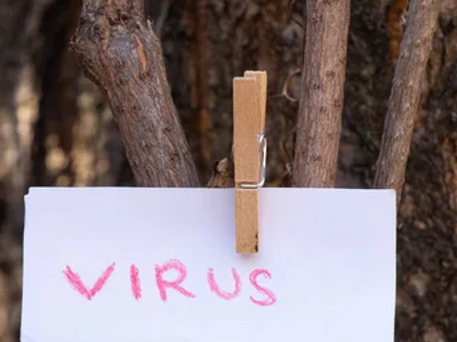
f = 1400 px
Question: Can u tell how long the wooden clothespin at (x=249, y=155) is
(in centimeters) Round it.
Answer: ~7 cm.

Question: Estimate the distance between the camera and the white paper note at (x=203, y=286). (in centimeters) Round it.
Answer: ~57 cm.

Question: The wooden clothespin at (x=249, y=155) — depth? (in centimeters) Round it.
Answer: ~55 cm.

